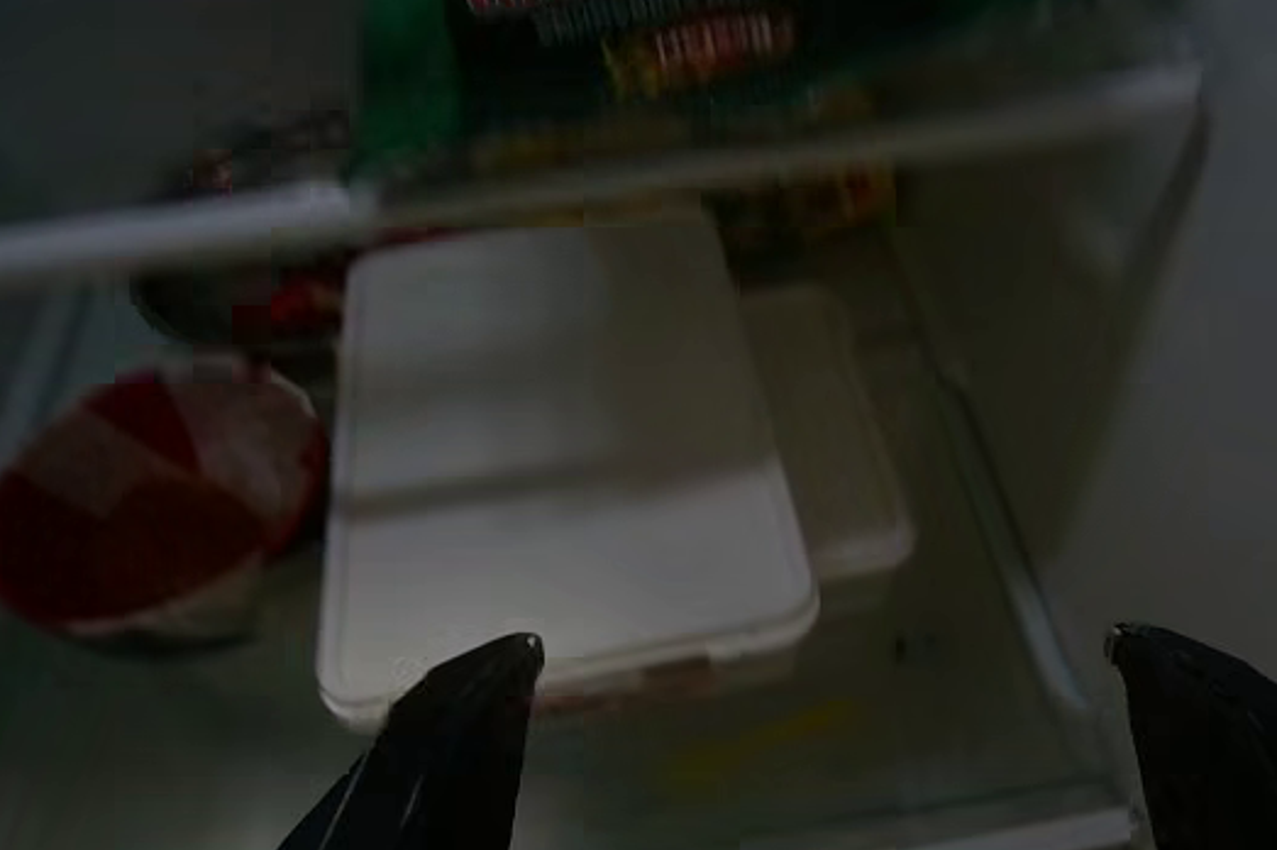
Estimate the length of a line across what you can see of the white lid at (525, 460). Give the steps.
Real size ~ 13.4 cm
Endpoints: (335, 495), (768, 417)
Size in pixels = sqrt((768 - 335)**2 + (495 - 417)**2) = 440 px
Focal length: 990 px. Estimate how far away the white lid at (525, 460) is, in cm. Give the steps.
Distance from the camera = focal length * real size / size in pixels = 990 * 13.4 / 440 = 30.1 cm
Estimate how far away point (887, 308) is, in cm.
44.4
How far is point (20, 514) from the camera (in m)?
0.355
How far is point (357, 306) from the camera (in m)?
0.345
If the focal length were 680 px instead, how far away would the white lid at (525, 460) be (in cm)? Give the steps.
Distance from the camera = focal length * real size / size in pixels = 680 * 13.4 / 440 = 20.7 cm
